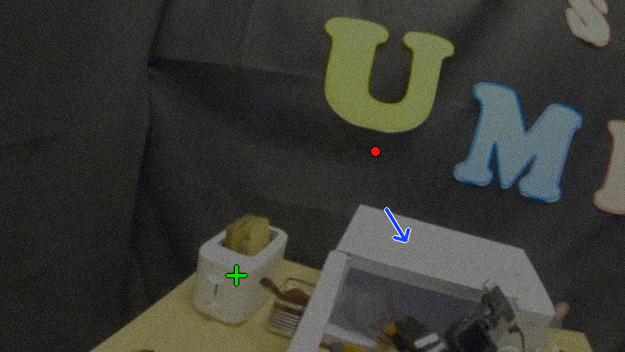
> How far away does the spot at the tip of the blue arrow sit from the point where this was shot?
It's roughly 71.9 centimeters from the lens.
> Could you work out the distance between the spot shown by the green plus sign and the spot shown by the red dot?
~55.1 centimeters
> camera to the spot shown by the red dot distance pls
It's roughly 101.4 centimeters from the lens.
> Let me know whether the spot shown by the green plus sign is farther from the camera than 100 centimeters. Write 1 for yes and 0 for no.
0
